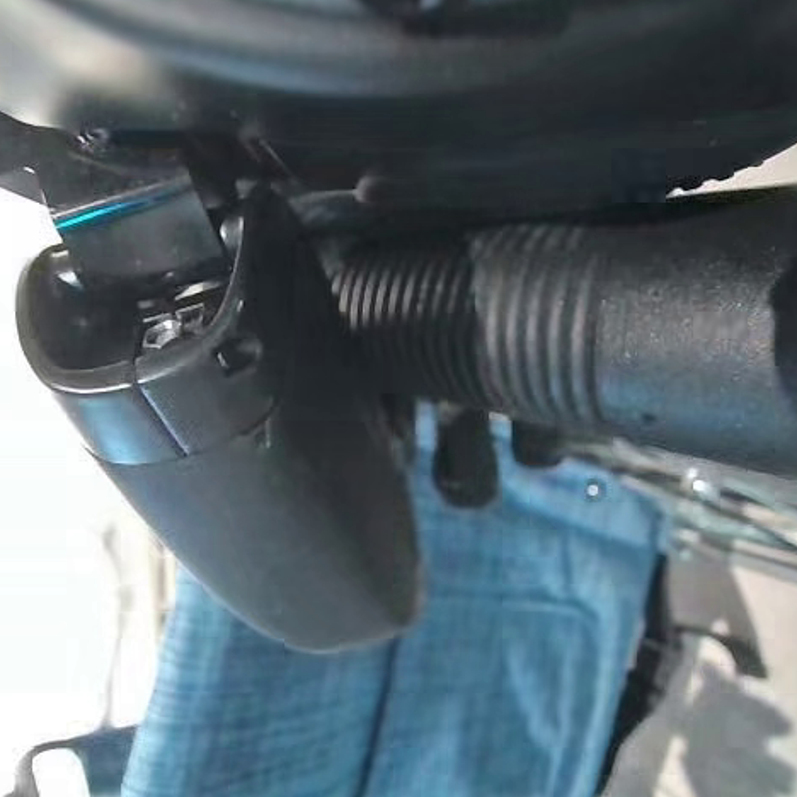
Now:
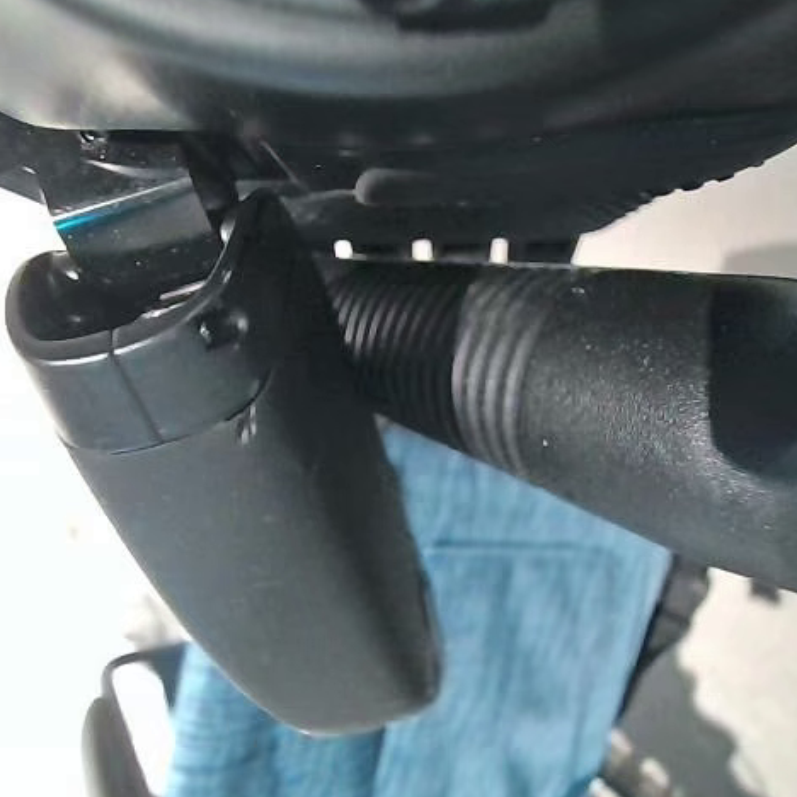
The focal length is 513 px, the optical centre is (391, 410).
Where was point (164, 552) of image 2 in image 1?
moved
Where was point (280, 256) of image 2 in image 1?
on the gripper
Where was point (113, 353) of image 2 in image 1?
moved
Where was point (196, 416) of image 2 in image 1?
moved
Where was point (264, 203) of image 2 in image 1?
on the gripper
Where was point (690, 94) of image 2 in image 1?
on the gripper
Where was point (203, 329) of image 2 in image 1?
moved
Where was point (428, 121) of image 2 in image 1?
on the gripper
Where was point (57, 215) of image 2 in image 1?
on the gripper
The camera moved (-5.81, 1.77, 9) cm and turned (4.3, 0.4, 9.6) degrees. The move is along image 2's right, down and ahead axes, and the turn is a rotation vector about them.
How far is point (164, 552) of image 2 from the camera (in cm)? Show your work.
Same point in image 1: it moved, so can't triangulate
Depth by eye ~ 7.0 cm
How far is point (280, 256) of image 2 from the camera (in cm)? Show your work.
Same point in image 1: it moves with the camera, so can't triangulate
Depth by eye ~ 6.2 cm
